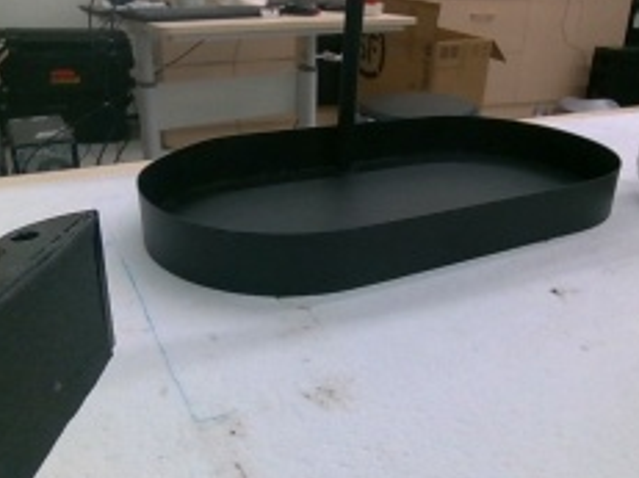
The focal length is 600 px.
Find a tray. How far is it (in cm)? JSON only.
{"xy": [302, 211], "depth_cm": 35.1}
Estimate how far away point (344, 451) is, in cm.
18.0
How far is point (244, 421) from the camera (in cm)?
19.1
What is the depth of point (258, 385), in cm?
20.8
